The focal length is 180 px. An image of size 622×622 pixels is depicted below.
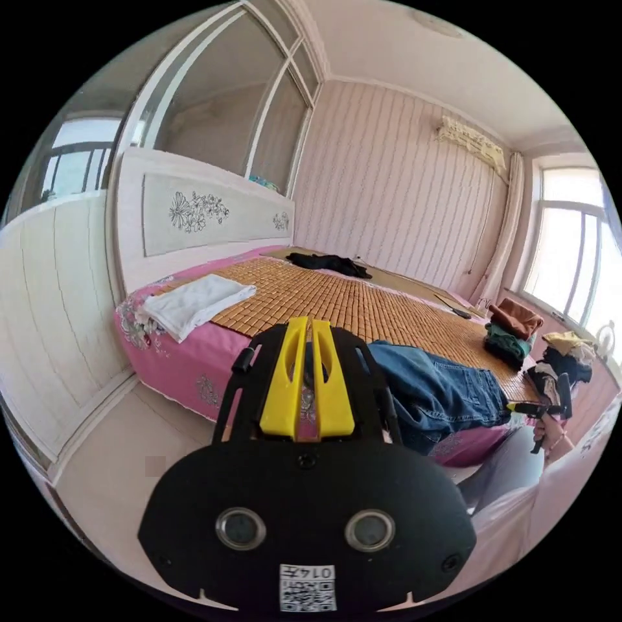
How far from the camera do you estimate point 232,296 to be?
699mm

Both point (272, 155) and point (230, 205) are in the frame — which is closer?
point (230, 205)

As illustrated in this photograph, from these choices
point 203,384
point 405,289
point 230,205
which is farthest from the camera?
point 405,289

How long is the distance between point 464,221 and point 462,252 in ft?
1.680

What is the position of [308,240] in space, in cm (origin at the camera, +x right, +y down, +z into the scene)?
(-7.8, -123.4, 280.6)

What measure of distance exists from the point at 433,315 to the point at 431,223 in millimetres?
2004

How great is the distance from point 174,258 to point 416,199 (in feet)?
10.130

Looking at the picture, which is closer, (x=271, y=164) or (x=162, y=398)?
(x=162, y=398)

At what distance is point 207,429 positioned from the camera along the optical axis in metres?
0.830

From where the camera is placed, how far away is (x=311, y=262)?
5.410 ft

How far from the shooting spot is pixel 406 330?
885 millimetres

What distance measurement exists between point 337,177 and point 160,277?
2715mm

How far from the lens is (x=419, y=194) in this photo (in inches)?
83.78

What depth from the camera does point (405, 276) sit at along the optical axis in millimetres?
2643

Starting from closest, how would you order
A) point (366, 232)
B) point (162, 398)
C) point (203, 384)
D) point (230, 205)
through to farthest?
point (203, 384)
point (162, 398)
point (230, 205)
point (366, 232)

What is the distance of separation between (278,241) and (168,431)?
2309mm

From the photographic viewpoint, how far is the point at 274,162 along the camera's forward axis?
209.6 cm

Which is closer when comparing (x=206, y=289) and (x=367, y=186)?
(x=206, y=289)

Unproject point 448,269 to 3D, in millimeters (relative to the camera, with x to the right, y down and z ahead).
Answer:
(2253, -785, 2493)

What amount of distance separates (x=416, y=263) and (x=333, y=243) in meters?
1.383

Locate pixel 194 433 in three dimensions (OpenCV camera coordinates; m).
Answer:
(-0.673, 0.660, 0.776)

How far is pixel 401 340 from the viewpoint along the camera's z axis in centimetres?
77.1

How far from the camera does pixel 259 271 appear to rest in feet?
3.990
